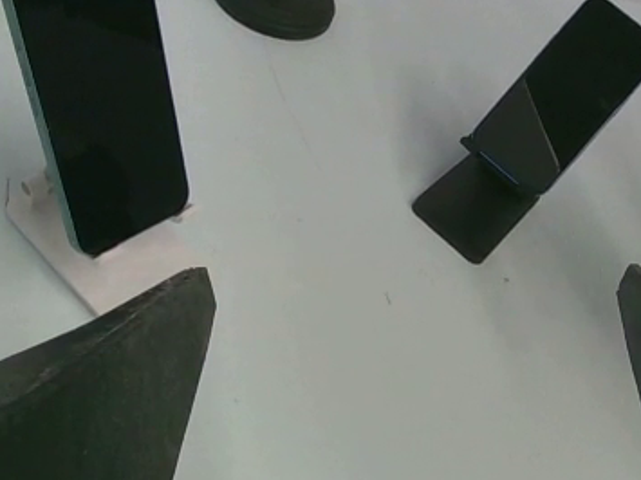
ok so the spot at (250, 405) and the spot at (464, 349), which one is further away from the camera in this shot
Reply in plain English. The spot at (464, 349), it's more distant.
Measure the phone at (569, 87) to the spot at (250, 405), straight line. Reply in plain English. That's roughly 31.2 cm.
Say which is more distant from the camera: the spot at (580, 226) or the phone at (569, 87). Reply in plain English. The spot at (580, 226), it's more distant.
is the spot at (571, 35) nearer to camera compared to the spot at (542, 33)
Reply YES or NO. YES
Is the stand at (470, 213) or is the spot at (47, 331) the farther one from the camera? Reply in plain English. It's the stand at (470, 213).
